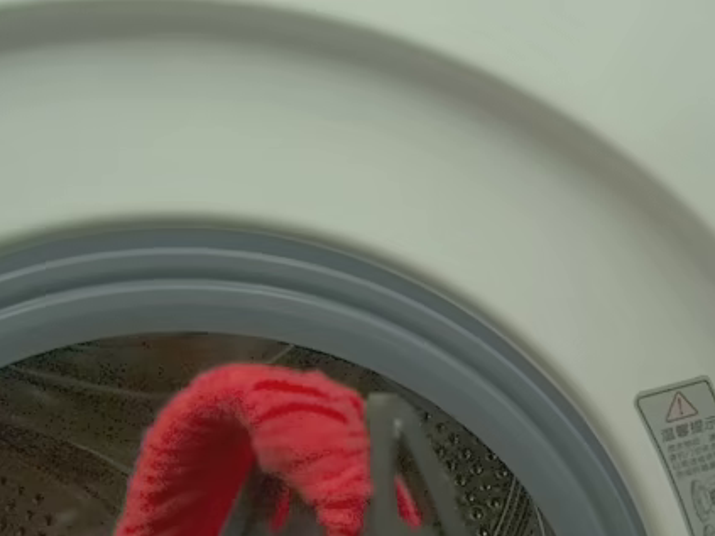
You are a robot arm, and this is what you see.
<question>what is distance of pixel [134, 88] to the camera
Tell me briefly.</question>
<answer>It's roughly 23 cm from the lens.</answer>
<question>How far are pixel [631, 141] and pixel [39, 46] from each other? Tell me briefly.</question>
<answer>roughly 17 cm</answer>
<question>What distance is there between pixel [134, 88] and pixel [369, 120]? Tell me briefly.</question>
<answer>~7 cm</answer>
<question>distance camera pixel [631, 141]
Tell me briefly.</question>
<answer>It's 24 cm away.</answer>
